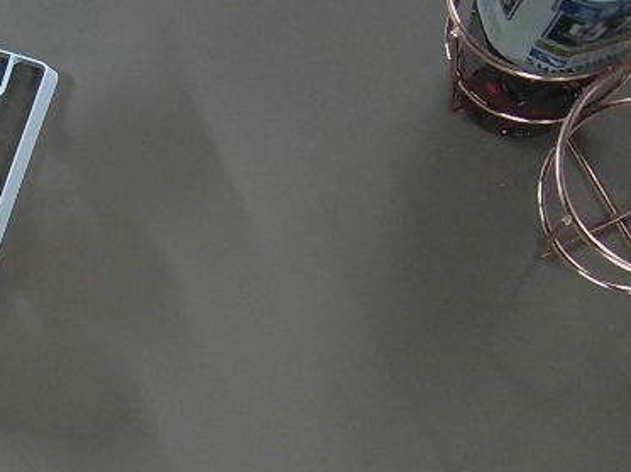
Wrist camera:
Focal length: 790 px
### How far does the camera sit from the spot at pixel 224,163? Measure in centimetres. No need to be exact. Just the number.
46

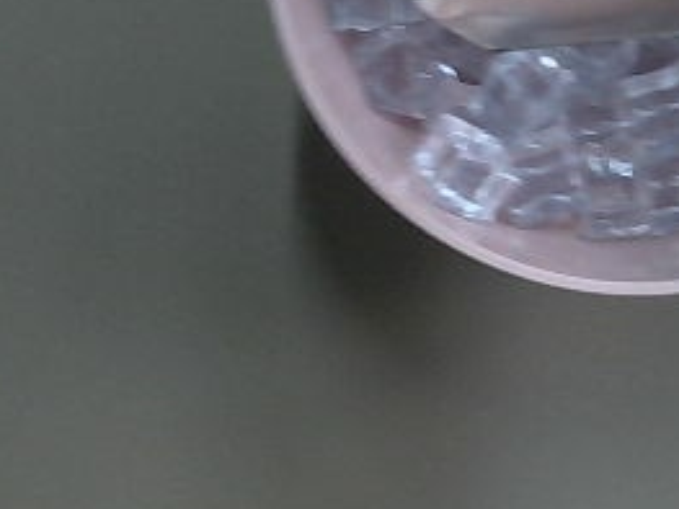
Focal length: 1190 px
### How far does the camera sit from the spot at pixel 109,202? Measure in centimetres. No need to be exact. Just the number.
43

